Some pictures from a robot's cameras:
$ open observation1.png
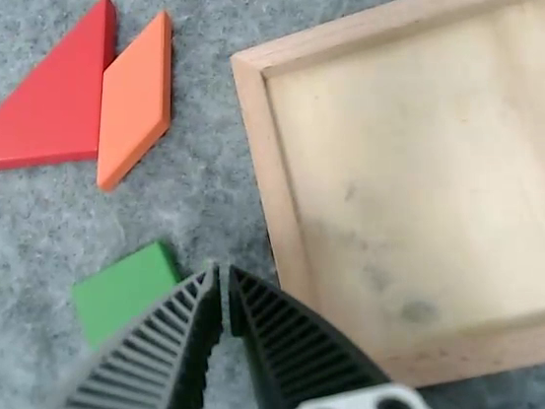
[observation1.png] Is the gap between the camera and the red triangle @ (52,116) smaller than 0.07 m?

no

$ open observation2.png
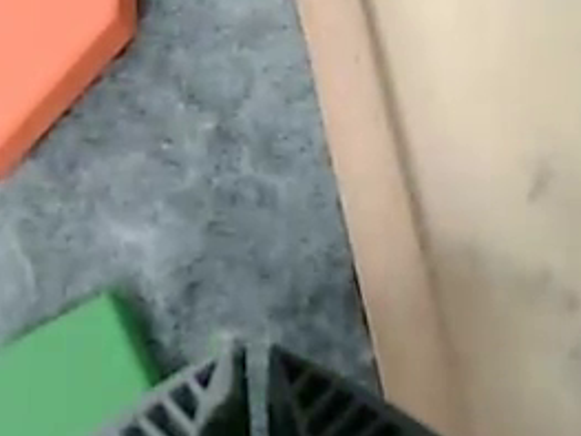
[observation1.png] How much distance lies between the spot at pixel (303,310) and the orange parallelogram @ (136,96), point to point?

About 0.10 m, straight-line.

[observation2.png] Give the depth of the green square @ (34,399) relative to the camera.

Looks like 0.15 m.

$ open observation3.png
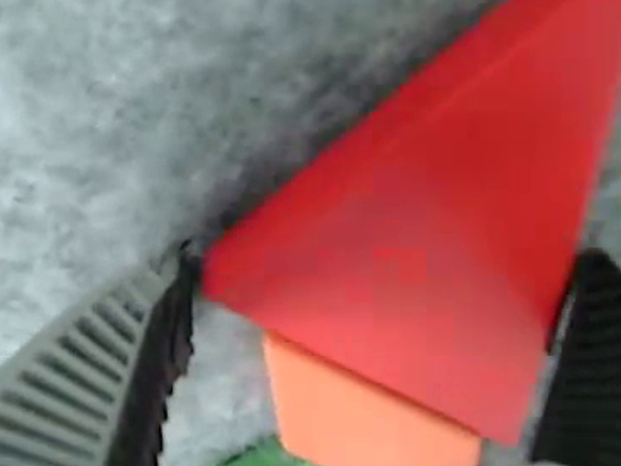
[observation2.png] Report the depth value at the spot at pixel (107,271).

It's 0.16 m away.

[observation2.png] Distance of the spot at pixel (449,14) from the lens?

The camera is 0.15 m from the spot at pixel (449,14).

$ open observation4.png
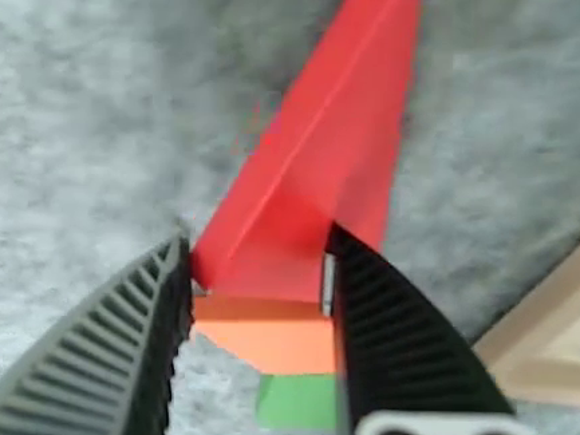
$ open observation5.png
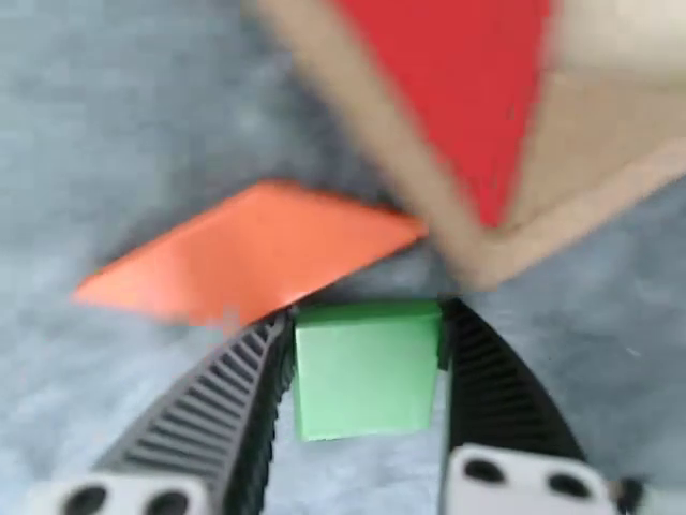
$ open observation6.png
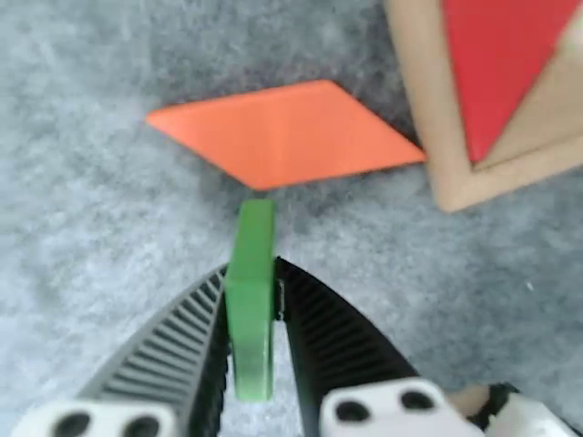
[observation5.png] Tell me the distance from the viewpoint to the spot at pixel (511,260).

I'd estimate 0.11 m.

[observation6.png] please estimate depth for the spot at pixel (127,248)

The depth is 0.14 m.

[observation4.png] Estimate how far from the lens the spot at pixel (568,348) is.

The depth is 0.19 m.

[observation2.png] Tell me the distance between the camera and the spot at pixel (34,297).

Roughly 0.16 m from the viewpoint.

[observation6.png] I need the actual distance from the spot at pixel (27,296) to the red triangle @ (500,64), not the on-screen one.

Around 0.16 m.

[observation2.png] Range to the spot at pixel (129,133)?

About 0.16 m.

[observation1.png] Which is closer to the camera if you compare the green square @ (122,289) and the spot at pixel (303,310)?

That's the spot at pixel (303,310).

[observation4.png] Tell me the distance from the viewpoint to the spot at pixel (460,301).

The depth is 0.17 m.

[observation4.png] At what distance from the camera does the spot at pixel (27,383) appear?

Somewhere near 0.09 m.

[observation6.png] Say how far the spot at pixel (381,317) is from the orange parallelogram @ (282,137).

I'd say 0.08 m.

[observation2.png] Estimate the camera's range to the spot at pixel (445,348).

The camera is 0.14 m from the spot at pixel (445,348).

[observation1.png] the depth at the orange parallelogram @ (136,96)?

Roughly 0.16 m from the viewpoint.

